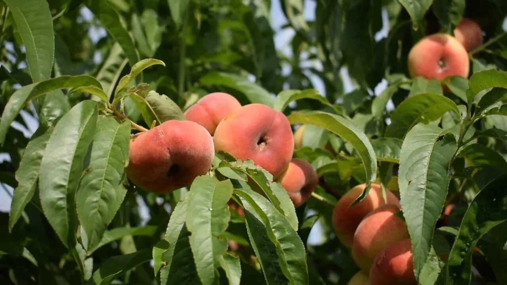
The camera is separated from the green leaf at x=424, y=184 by 0.661 metres.
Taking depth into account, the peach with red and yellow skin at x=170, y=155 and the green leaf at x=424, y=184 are 0.191 metres apart.
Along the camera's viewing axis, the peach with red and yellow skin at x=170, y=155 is 0.681 metres out.
